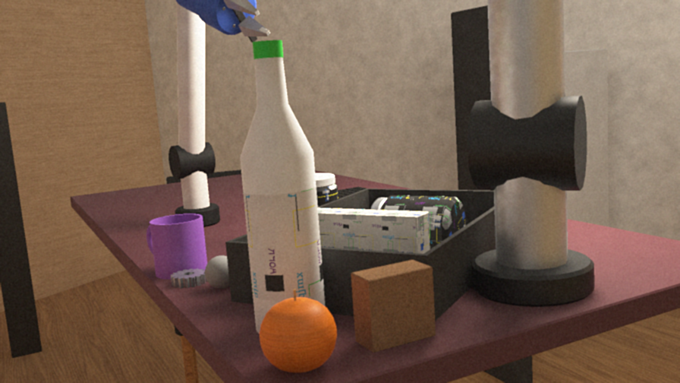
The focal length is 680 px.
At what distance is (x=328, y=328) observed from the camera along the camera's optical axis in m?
0.600

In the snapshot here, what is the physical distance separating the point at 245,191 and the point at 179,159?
0.610 m

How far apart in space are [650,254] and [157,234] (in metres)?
0.670

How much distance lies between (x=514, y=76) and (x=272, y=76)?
0.259 m

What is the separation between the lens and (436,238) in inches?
35.08

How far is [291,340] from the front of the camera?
1.914ft

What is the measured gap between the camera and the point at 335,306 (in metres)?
0.759

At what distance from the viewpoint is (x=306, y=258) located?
69.4cm

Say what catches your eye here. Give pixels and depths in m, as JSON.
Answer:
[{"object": "bottle", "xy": [279, 194], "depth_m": 0.675}, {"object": "box", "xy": [393, 305], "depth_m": 0.649}, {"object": "gear", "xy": [188, 278], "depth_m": 0.903}, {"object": "ball", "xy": [218, 272], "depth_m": 0.867}]

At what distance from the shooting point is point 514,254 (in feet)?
2.508

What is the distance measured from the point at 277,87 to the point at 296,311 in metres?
0.229

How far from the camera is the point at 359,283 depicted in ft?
2.137

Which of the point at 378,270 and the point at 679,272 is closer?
the point at 378,270

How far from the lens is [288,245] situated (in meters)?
0.684

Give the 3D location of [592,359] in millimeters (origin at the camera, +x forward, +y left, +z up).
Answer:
(2622, -974, -649)

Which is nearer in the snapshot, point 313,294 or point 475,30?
point 313,294

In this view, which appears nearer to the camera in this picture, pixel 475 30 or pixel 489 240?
pixel 489 240

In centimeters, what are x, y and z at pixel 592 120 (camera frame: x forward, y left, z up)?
(271.0, -100.7, 28.3)
